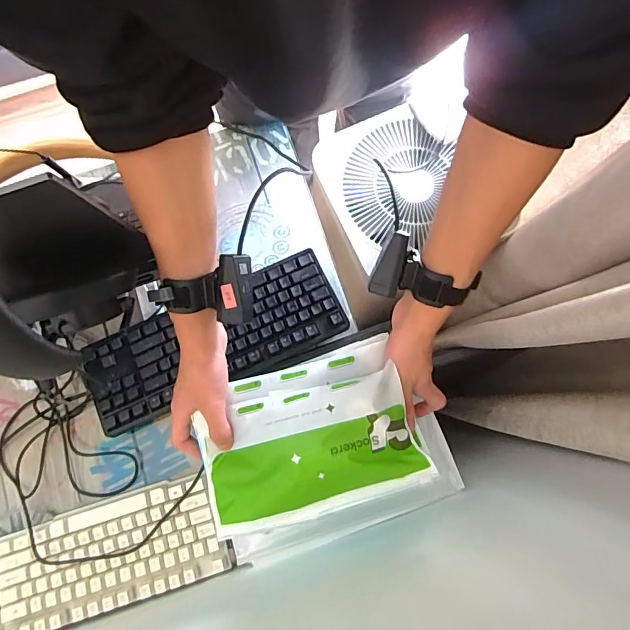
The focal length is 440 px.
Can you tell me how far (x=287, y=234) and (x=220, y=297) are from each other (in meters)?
0.256

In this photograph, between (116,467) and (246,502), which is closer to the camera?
(246,502)

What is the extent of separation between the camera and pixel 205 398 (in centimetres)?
47.6

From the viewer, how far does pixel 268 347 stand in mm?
608

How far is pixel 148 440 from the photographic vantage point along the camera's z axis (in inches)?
24.79

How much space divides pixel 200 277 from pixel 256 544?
35.1cm

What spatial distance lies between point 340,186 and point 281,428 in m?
0.396

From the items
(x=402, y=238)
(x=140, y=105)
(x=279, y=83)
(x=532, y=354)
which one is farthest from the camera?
(x=532, y=354)

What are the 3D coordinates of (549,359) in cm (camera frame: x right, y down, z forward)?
(41.5, 7.8, 78.5)

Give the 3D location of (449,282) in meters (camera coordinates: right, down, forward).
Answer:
(0.133, -0.032, 0.439)

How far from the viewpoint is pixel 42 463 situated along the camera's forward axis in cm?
62.4

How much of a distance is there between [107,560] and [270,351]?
0.340 m

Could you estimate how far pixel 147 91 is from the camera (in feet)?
1.076

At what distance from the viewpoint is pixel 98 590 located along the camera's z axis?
1.873ft

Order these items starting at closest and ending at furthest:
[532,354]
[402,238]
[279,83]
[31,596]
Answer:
1. [279,83]
2. [402,238]
3. [31,596]
4. [532,354]

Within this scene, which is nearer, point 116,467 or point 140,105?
point 140,105

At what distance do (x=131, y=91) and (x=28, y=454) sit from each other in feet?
1.729

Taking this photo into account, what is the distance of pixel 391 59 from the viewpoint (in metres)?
0.439

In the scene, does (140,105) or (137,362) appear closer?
(140,105)

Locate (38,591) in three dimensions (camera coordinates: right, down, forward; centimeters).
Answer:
(-35.6, 35.5, 57.1)

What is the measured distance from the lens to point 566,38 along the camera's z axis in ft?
0.933

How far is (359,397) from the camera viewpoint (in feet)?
1.511

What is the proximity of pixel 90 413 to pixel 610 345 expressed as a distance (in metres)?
0.776
